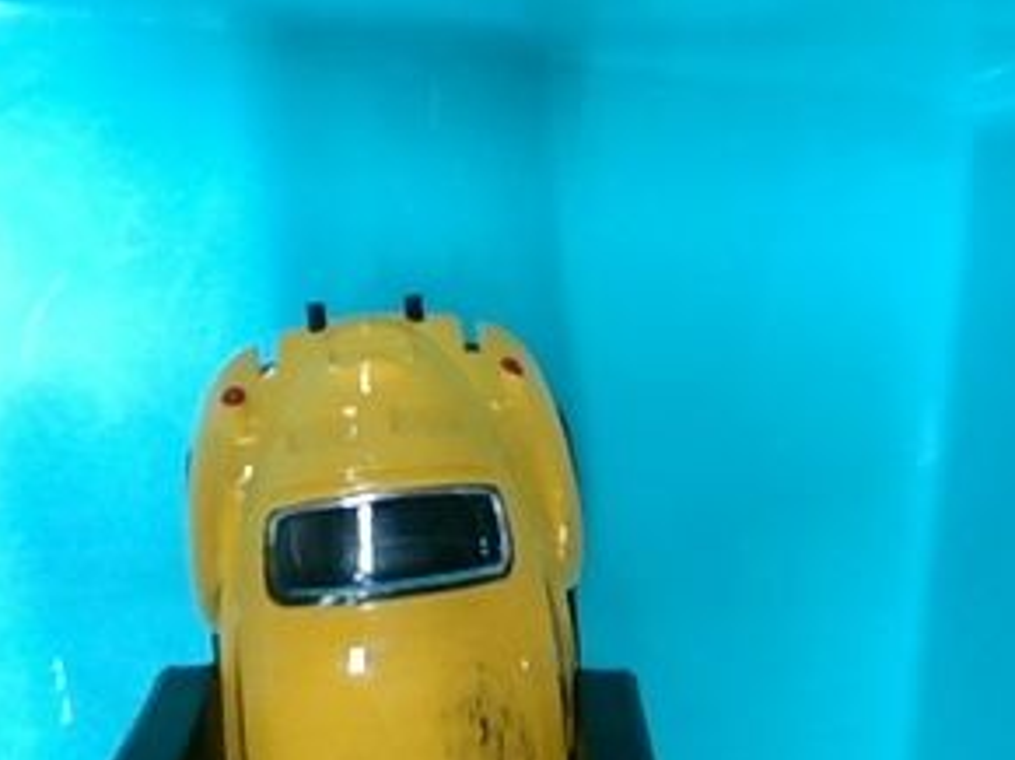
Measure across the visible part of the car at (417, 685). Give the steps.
Actual size ≈ 3.8 cm
Edge pixels: (221, 694), (574, 679)
Apparent size = sqrt((574 - 221)^2 + (694 - 679)^2) = 353 px
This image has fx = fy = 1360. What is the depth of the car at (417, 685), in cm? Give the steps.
Distance from the camera = focal length * actual size / apparent size = 1360 * 3.8 / 353 = 14.6 cm
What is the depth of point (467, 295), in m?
0.215
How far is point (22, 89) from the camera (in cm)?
20.2
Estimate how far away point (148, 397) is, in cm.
20.9
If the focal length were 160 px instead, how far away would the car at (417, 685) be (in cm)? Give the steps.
Distance from the camera = focal length * actual size / apparent size = 160 * 3.8 / 353 = 1.7 cm
